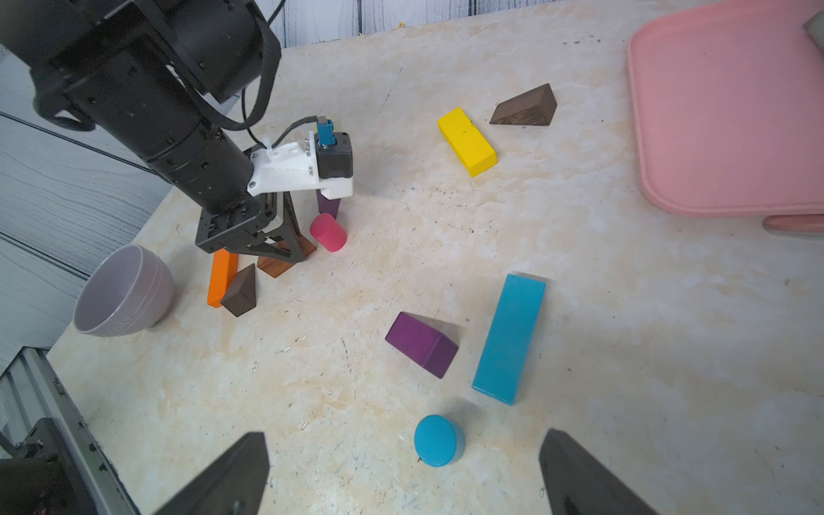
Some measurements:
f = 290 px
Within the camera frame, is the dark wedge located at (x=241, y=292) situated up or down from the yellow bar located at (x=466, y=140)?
Down.
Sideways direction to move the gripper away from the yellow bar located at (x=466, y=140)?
Left.
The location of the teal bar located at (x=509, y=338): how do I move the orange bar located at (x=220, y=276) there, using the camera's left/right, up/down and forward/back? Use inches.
Right by 12.4 inches; down by 1.7 inches; back by 6.1 inches.
